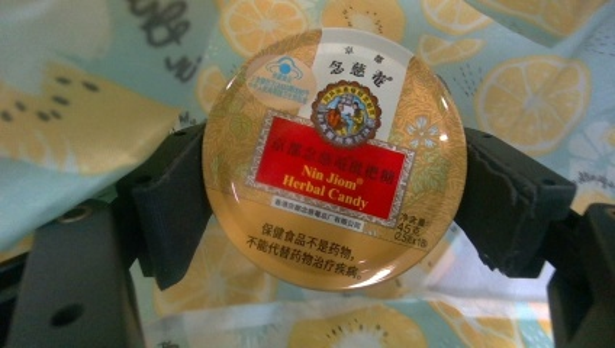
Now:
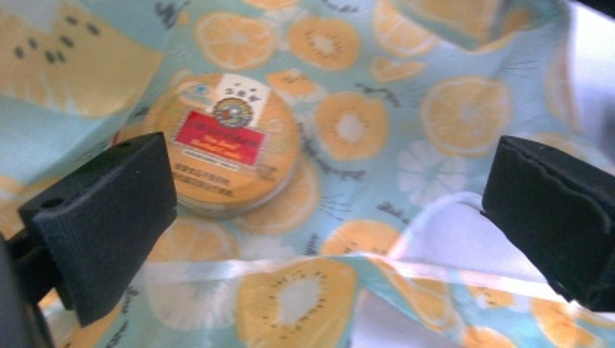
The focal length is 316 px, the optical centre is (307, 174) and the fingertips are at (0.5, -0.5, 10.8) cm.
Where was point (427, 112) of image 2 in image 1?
[483, 101]
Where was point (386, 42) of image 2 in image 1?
[436, 18]
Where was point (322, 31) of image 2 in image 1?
[361, 8]
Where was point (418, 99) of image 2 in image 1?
[475, 85]
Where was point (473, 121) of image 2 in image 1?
[539, 111]
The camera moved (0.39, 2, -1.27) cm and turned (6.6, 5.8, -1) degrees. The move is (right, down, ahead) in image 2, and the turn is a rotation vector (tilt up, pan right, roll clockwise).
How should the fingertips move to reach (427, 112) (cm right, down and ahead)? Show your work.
Same point in image 1: (483, 101)
Lens distortion: small
With the camera's turn undone = (483, 101) rotated by (-6.6, -5.8, 1) degrees = (441, 144)
Disparity in y = 144 − 112 = 32 px
Pixels from centre = 144 − 174 = -30 px
Depth = (focal length × move down − pixels from centre × move ahead) / disparity = (316 × 2 − (-30) × (-1.27)) / 32 = (632 − 38.1) / 32 = 593.9 / 32 = 18.6 cm
Right of the camera = (x − centre x) × depth / focal length = (427 − 307) × 18.6 / 316 = 7.1 cm
Down from the camera = (y − centre y) × depth / focal length = (112 − 174) × 18.6 / 316 = -3.6 cm
Offset = (right, down, depth) − fingertips = (7.1, -3.6, 18.6) − (0.5, -0.5, 10.8) = (6.6, -3.1, 7.8) cm
Would the fingertips close on that exact spot? no
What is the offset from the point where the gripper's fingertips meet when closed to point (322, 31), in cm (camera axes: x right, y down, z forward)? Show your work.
Same point in image 1: (361, 8)
Lens distortion: small
With the camera's turn undone = (361, 8) rotated by (-6.6, -5.8, 1) degrees = (329, 54)
Disparity in y = 54 − 31 = 23 px
Pixels from centre = 54 − 174 = -120 px
Depth = (focal length × move down − pixels from centre × move ahead) / disparity = (316 × 2 − (-120) × (-1.27)) / 23 = (632 − 152.4) / 23 = 479.6 / 23 = 20.9 cm
Right of the camera = (x − centre x) × depth / focal length = (322 − 307) × 20.9 / 316 = 1.0 cm
Down from the camera = (y − centre y) × depth / focal length = (31 − 174) × 20.9 / 316 = -9.5 cm
Offset = (right, down, depth) − fingertips = (1.0, -9.5, 20.9) − (0.5, -0.5, 10.8) = (0.5, -9.0, 10.1) cm
Would the fingertips close on that exact spot? no
